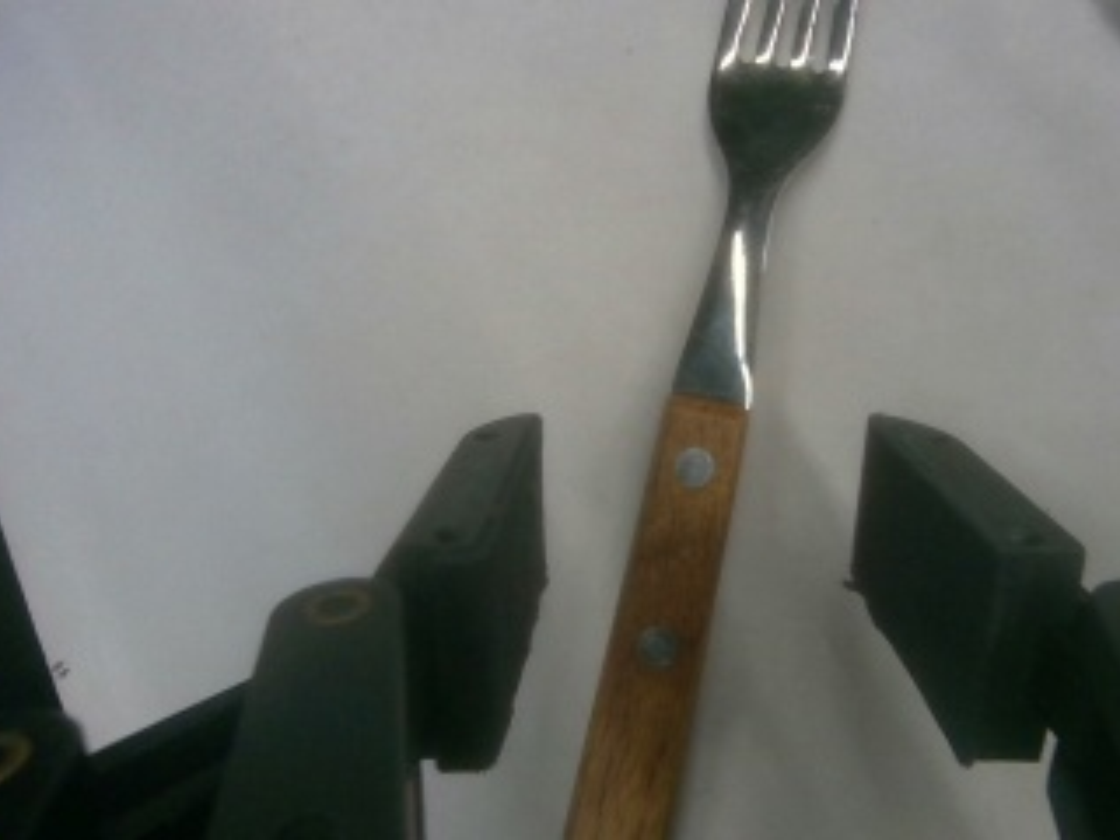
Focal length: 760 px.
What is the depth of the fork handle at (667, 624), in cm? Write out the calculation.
True span: about 1.3 cm
Opposite edges: (617, 613), (705, 633)
Apparent span = sqrt((705 - 617)^2 + (633 - 613)^2) = 90 px
Depth = focal length * true span / apparent span = 760 * 1.3 / 90 = 11.0 cm
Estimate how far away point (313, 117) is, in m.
0.147
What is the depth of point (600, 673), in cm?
11.5
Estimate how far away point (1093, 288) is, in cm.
12.6
